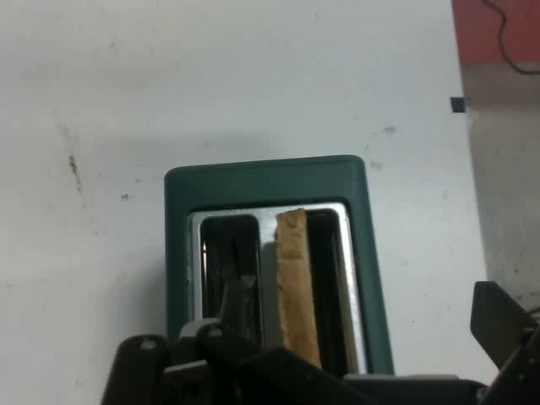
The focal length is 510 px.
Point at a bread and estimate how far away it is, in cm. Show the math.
Position in the image: (295, 288)
Edges: (277, 291), (311, 288)
Size in pixels = sqrt((311 - 277)**2 + (291 - 288)**2) = 34 px
Physical size ~ 1.6 cm
Depth = focal length * physical size / size in pixels = 510 * 1.6 / 34 = 24.0 cm
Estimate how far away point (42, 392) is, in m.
0.43
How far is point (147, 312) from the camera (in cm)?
45.3
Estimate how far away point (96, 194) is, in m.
0.49
